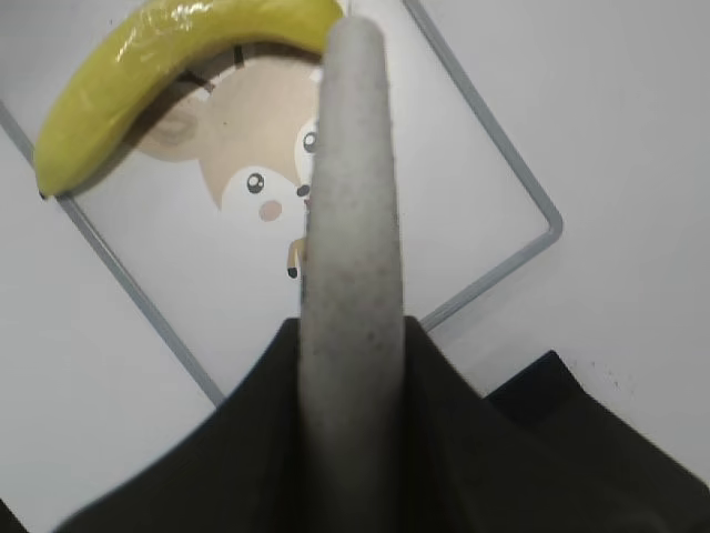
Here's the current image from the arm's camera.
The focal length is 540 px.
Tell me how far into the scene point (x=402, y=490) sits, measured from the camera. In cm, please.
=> 9.3 cm
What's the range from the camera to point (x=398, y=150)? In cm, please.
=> 30.6 cm
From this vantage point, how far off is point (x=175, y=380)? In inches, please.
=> 12.7 in
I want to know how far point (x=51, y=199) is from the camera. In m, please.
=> 0.311 m
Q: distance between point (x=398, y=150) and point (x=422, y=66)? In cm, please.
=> 4.7 cm
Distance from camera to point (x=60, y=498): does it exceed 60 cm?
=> nope
